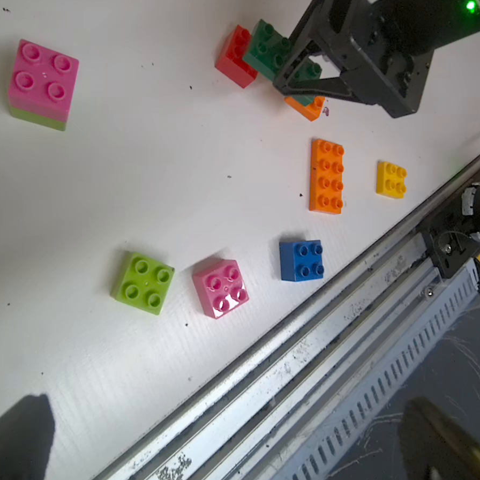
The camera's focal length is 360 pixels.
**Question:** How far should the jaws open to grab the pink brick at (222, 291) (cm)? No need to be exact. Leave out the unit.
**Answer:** 4

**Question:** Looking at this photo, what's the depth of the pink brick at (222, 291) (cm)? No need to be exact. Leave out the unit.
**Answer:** 27

